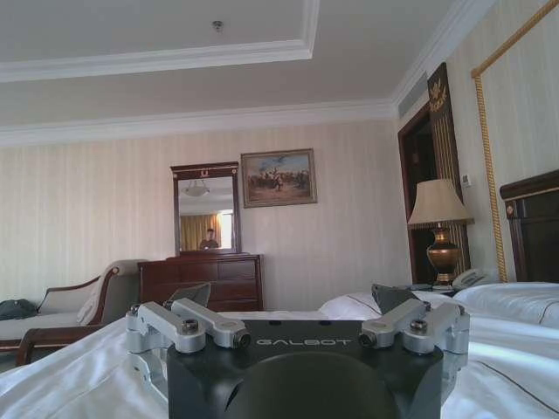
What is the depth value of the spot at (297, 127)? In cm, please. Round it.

Somewhere near 382cm.

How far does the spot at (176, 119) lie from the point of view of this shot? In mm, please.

Looks like 3820mm.

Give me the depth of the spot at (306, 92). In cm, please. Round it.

It's about 352cm away.

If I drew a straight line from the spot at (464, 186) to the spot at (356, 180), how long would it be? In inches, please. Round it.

About 54in, straight-line.

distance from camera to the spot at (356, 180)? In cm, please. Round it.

Roughly 373cm from the viewpoint.

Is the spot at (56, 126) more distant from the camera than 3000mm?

yes

